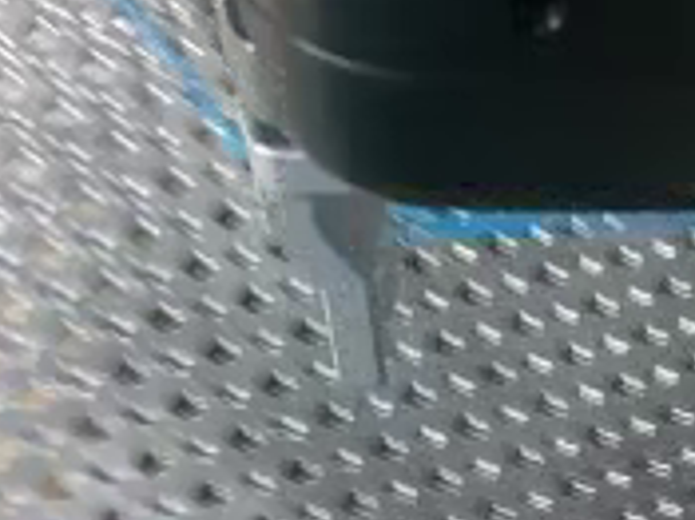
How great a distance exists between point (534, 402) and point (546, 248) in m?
0.054

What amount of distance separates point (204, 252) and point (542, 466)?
130mm

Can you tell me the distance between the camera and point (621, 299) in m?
0.406

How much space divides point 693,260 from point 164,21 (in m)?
0.197

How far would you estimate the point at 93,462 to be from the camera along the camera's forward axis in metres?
0.378

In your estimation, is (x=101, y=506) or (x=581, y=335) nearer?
(x=101, y=506)

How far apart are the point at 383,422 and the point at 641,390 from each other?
0.089m

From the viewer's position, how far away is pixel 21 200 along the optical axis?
398 mm

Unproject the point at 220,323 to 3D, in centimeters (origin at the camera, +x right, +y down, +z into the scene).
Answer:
(-4.0, 2.0, 39.3)

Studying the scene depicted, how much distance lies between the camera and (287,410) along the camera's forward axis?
38.7 cm

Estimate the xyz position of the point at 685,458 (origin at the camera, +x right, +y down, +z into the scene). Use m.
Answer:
(0.114, 0.067, 0.396)

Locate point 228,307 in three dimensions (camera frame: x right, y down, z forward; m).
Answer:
(-0.038, 0.015, 0.394)

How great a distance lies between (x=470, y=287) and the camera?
404 millimetres

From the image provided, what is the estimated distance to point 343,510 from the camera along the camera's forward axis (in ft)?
1.249

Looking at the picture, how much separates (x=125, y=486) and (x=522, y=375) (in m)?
0.130

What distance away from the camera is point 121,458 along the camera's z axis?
0.379 metres

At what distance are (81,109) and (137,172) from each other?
0.027 metres

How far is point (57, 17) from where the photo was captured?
16.37 inches

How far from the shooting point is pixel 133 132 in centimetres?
40.8
